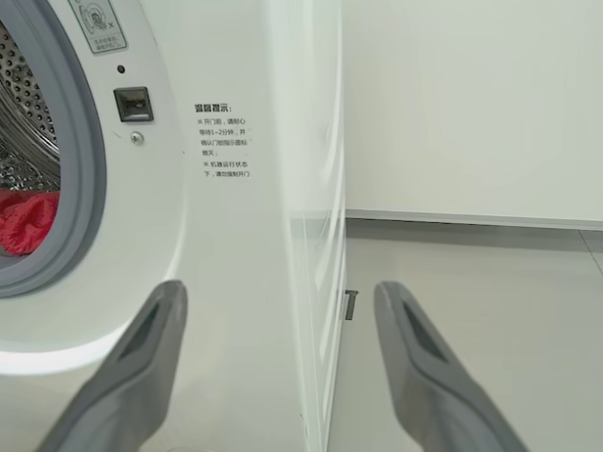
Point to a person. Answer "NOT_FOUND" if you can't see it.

NOT_FOUND

Point to a plain white board, then give the depth in inches. Answer "NOT_FOUND" if you can't see it.

(516, 47), 29.8 inches

how far between the point at (73, 7) and the point at (591, 55)

Looks like 29.3 inches.

the point at (28, 164) or the point at (156, 71) nearer to camera

The point at (156, 71) is in front.

